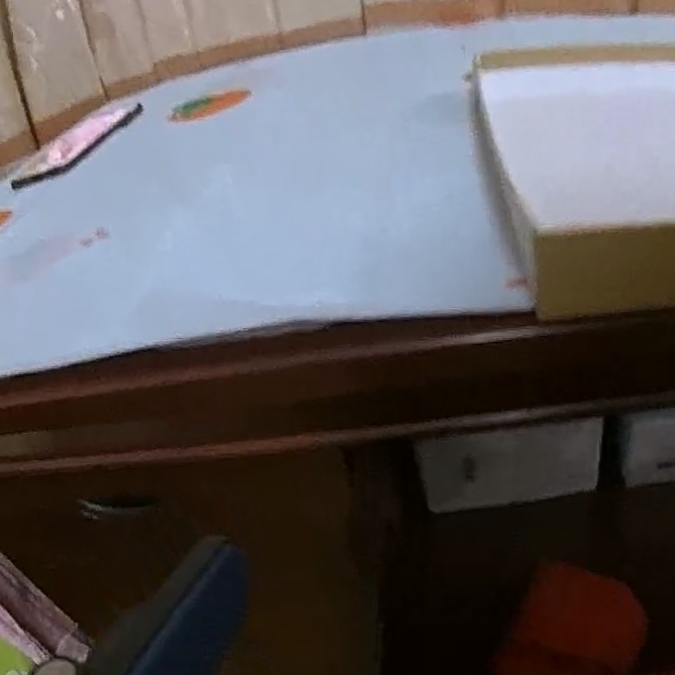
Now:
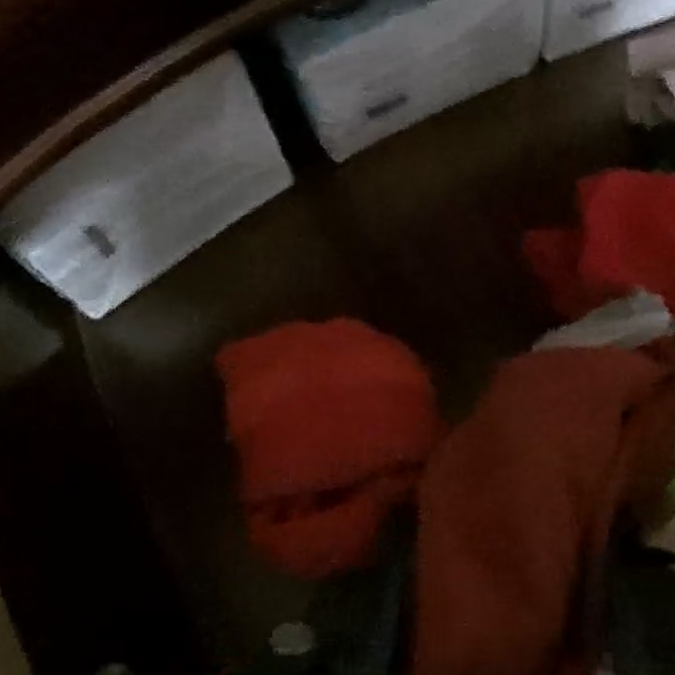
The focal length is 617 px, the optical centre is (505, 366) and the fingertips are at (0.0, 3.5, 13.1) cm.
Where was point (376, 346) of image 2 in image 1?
[625, 599]
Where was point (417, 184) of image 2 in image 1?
[672, 519]
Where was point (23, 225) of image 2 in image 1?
[432, 448]
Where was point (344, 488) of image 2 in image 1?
[567, 660]
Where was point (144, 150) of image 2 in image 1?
[524, 439]
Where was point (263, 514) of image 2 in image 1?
[512, 648]
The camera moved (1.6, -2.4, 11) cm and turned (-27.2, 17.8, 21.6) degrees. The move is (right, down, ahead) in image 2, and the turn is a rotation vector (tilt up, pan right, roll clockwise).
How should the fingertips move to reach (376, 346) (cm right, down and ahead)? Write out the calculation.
Same point in image 1: (625, 599)
Lens distortion: too large to triangulate
Depth by eye ≈ 15.2 cm
Right of the camera = (x - centre x) · depth / focal length = (376 - 505) · 15.2 / 617 = -3.2 cm
Down from the camera = (y - centre y) · depth / focal length = (346 - 366) · 15.2 / 617 = -0.5 cm
From the fingertips = (right, down, depth) - fingertips = (-3.2, -0.5, 15.2) - (0.0, 3.5, 13.1) = (-3.2, -4.0, 2.1) cm
Between the fingers? no
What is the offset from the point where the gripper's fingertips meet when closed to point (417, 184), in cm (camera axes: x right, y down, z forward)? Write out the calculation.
Same point in image 1: (672, 519)
Lens distortion: too large to triangulate
Depth by eye ≈ 20.6 cm
Right of the camera ≈ -3.1 cm
Down from the camera ≈ -6.3 cm
From the fingertips = (right, down, depth) - fingertips = (-3.1, -6.3, 20.6) - (0.0, 3.5, 13.1) = (-3.1, -9.8, 7.5) cm
Between the fingers? no
